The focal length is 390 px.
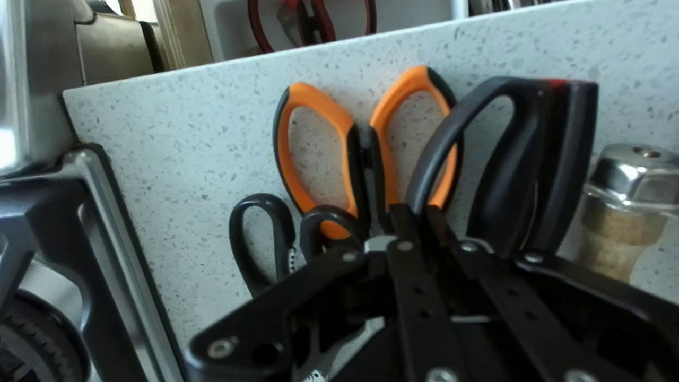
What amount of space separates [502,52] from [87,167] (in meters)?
0.22

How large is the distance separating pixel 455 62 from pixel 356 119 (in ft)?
0.18

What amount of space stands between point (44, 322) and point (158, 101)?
0.664 feet

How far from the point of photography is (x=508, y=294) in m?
0.10

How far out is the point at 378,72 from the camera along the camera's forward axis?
0.620 feet

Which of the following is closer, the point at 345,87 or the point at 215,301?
the point at 345,87

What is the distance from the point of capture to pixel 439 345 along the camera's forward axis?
0.256ft

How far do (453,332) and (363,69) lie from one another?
5.50 inches

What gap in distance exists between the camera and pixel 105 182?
0.729 ft

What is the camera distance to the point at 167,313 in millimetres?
258

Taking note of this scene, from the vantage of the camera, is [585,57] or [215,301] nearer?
[585,57]

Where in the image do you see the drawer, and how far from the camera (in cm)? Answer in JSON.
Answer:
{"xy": [183, 34], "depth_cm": 27.1}

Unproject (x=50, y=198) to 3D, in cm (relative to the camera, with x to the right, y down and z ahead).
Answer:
(-15.0, 0.3, 20.1)

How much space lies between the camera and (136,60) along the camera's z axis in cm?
28.1

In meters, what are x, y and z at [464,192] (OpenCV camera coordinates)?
(0.063, 0.000, 0.203)

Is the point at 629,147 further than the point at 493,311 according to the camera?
Yes

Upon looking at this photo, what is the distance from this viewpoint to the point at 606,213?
0.16m

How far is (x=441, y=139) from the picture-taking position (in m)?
0.16

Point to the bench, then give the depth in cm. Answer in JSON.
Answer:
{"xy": [175, 158], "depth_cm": 21.9}
